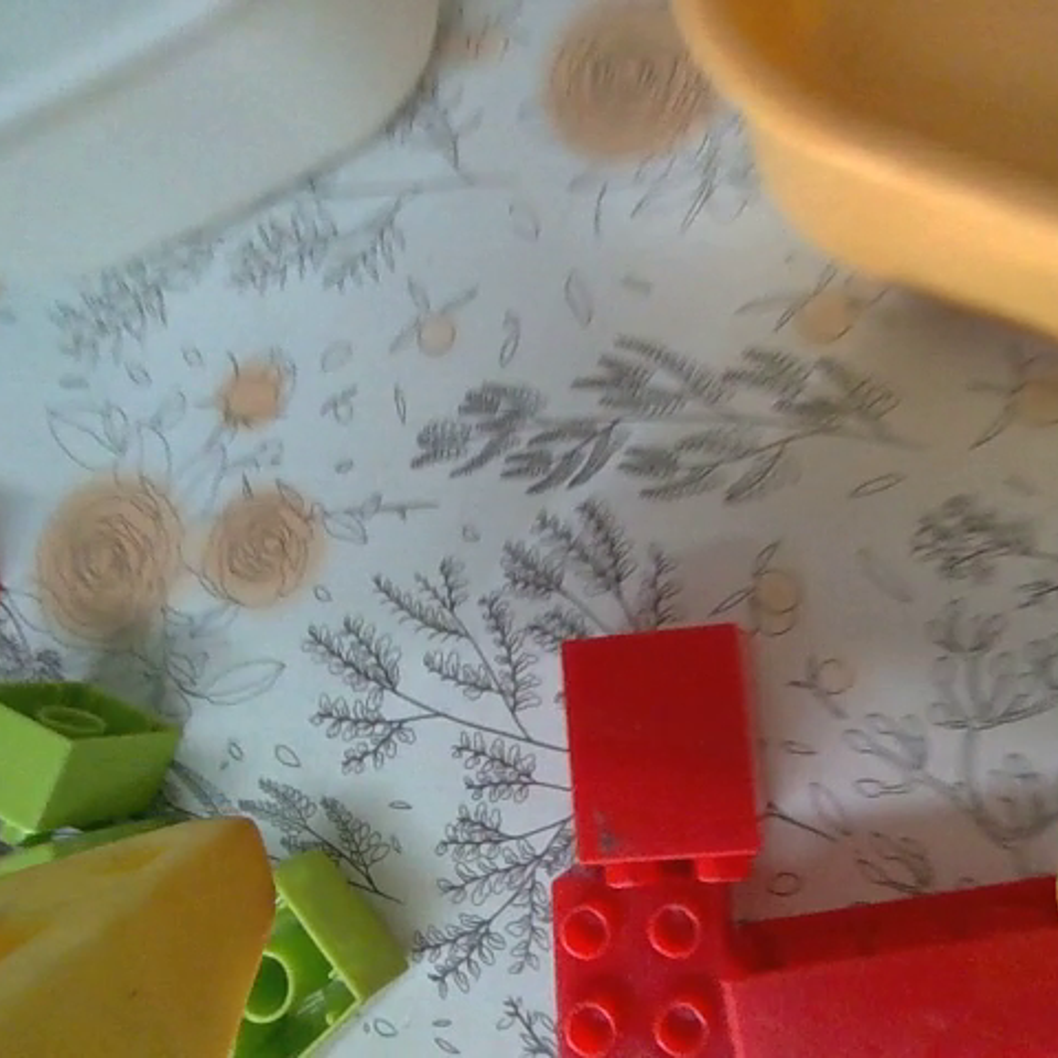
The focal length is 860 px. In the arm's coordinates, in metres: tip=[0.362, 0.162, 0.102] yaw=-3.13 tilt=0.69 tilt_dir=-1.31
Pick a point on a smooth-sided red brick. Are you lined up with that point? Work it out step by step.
Smooth-sided red brick: at (655, 748)
Going straight down, the gripper lands at: (726, 809)
Offset right in the picture: about -0.012 m
Offset up in the picture: about 0.010 m
Picture right, in the arm's axes = (cos(yaw), sin(yaw)) = (cos(-3.13), sin(-3.13)) = (-1.000, -0.012)
Picture up, in the arm's axes = (-sin(yaw), cos(yaw)) = (0.012, -1.000)
Move = offset right * picture right + offset up * picture up = -0.012 * (-1.000, -0.012) + 0.010 * (0.012, -1.000) = (0.012, -0.010) m
Goal = tip + move = (0.362, 0.162) + (0.012, -0.010) = (0.374, 0.152) m
Distance to move = sqrt(0.012^2 + (-0.010)^2) = 0.016 m
Lined up (within 0.02 m)? 0.016 < 0.02, so yes
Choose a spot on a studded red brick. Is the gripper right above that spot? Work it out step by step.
Studded red brick: at (640, 970)
Going straight down, the gripper lands at: (726, 809)
Offset right in the picture: about -0.017 m
Offset up in the picture: about -0.029 m
Picture right, in the arm's axes = (cos(yaw), sin(yaw)) = (cos(-3.13), sin(-3.13)) = (-1.000, -0.012)
Picture up, in the arm's axes = (-sin(yaw), cos(yaw)) = (0.012, -1.000)
Move = offset right * picture right + offset up * picture up = -0.017 * (-1.000, -0.012) + (-0.029) * (0.012, -1.000) = (0.017, 0.029) m
Goal = tip + move = (0.362, 0.162) + (0.017, 0.029) = (0.379, 0.191) m
Distance to move = sqrt(0.017^2 + 0.029^2) = 0.034 m
Lined up (within 0.02 m)? 0.034 >= 0.02, so no
